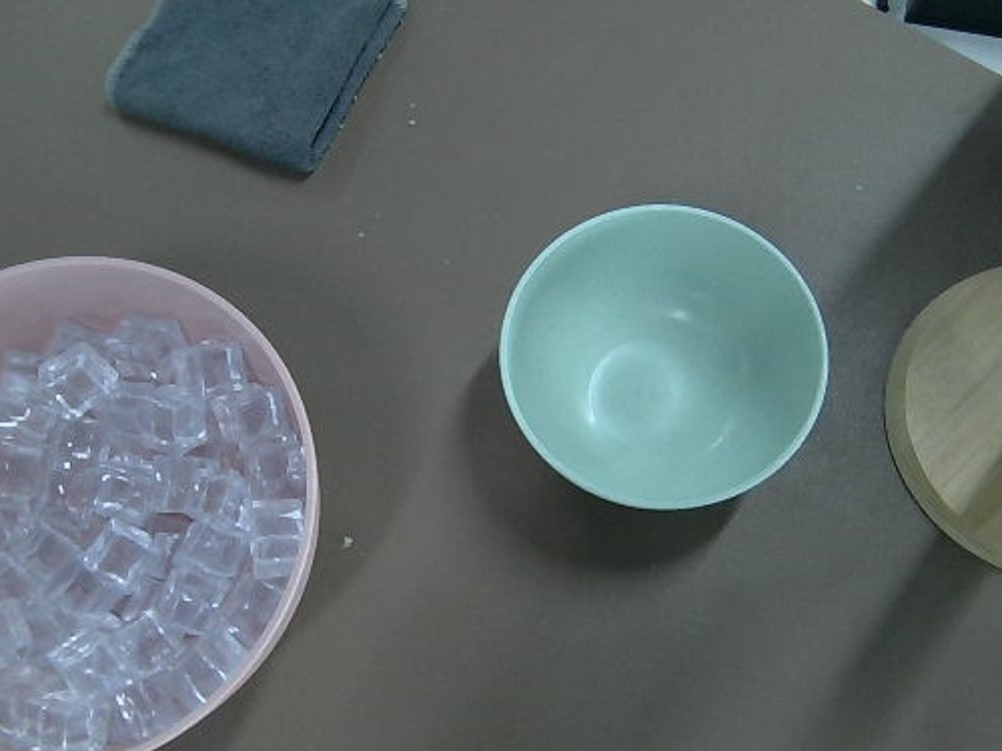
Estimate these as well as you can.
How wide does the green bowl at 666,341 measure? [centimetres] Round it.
13
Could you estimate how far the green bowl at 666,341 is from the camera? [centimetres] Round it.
43
